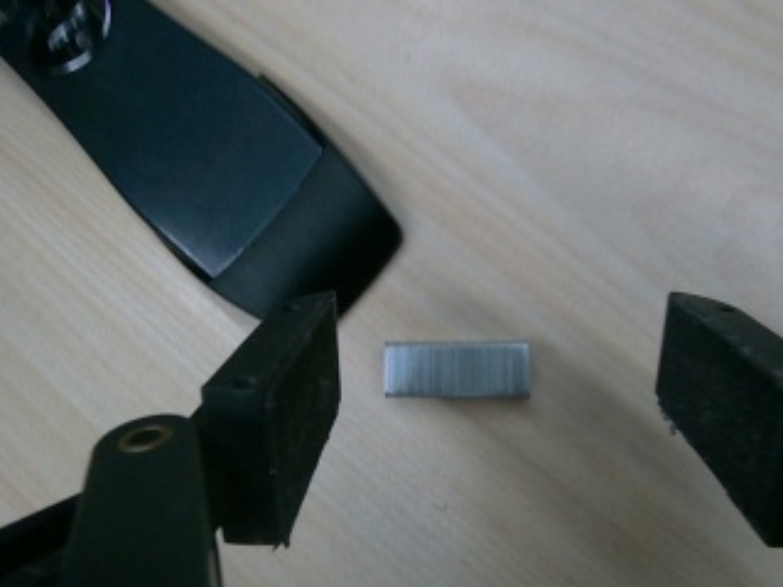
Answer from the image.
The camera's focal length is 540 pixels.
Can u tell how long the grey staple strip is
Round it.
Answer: Approx. 0.03 metres
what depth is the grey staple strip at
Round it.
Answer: Approx. 0.12 metres
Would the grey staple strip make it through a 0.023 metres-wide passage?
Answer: Yes
